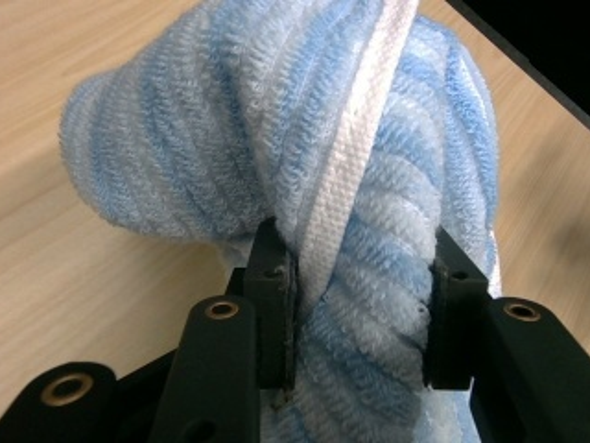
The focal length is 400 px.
Prompt: Distance, the towel at <354, 185> to pixel <28, 144>? Answer in a sentence.
Response: My estimate is 22 cm.

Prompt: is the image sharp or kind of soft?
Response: A bit soft and grainy

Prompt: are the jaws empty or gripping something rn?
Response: Gripping something

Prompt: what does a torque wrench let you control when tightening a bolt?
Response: How much torque is applied

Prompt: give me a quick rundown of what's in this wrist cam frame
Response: A black two-jaw gripper is closed around a blue and white striped, fluffy cloth with a white edge band. Behind it is a light wood-grain surface, with a dark area in the top right corner.

Prompt: Pixel <460, 117> or pixel <144, 37>, farther from camera? Tell me briefly.
Response: Probably pixel <144, 37>.

Prompt: What's the distance from my viewpoint to the towel at <354, 185>? Answer in a sentence.
Response: The towel at <354, 185> sits about 8 cm away.

Prompt: please estimate depth for pixel <52, 366>
Tell me briefly.
Response: Roughly 19 cm from the viewpoint.

